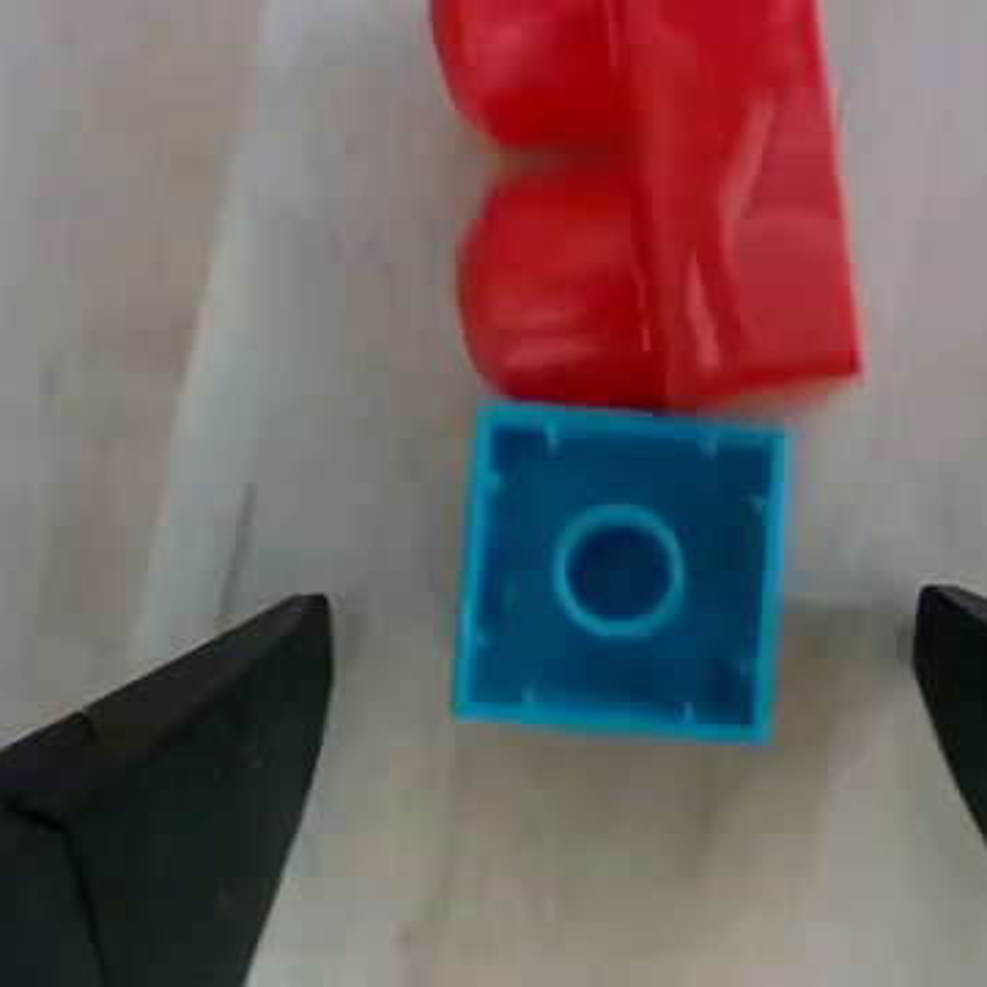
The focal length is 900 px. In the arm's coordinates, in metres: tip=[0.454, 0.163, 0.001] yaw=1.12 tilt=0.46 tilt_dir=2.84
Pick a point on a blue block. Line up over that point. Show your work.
Blue block: pixel (620, 571)
Where the gripper would land: (644, 643)
Offset right in the picture ≈ -0.002 m
Offset up in the picture ≈ 0.009 m
Picture right, in the arm's axes = (cos(yaw), sin(yaw)) = (cos(1.12), sin(1.12)) = (0.436, 0.900)
Picture up, in the arm's axes = (-sin(yaw), cos(yaw)) = (-0.900, 0.436)
Move = offset right * picture right + offset up * picture up = -0.002 * (0.436, 0.900) + 0.009 * (-0.900, 0.436) = (-0.009, 0.002) m
New position = tip + move = (0.454, 0.163) + (-0.009, 0.002) = (0.445, 0.165) m
Distance to move = sqrt((-0.009)^2 + 0.002^2) = 0.009 m
Lined up already (within 0.02 m)? 0.009 < 0.02, so yes
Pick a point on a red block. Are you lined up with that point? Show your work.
Red block: pixel (645, 190)
Where the gripper would land: (644, 643)
Offset right in the picture ≈ 0.000 m
Offset up in the picture ≈ 0.046 m
Picture right, in the arm's axes = (cos(yaw), sin(yaw)) = (cos(1.12), sin(1.12)) = (0.436, 0.900)
Picture up, in the arm's axes = (-sin(yaw), cos(yaw)) = (-0.900, 0.436)
Move = offset right * picture right + offset up * picture up = 0.000 * (0.436, 0.900) + 0.046 * (-0.900, 0.436) = (-0.041, 0.020) m
New position = tip + move = (0.454, 0.163) + (-0.041, 0.020) = (0.413, 0.183) m
Distance to move = sqrt((-0.041)^2 + 0.020^2) = 0.046 m
Lined up (within 0.02 m)? 0.046 >= 0.02, so no
